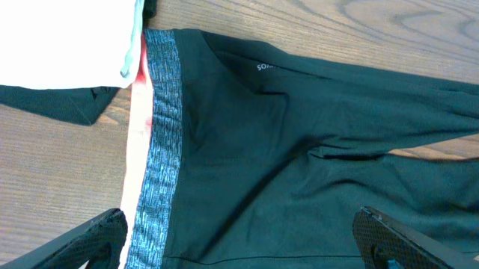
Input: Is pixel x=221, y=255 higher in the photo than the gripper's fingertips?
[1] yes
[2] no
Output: [2]
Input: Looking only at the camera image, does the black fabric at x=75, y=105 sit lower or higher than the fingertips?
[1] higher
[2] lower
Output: [1]
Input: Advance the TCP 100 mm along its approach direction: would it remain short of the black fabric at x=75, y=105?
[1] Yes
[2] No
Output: [1]
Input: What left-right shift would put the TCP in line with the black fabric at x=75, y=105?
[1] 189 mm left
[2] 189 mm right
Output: [1]
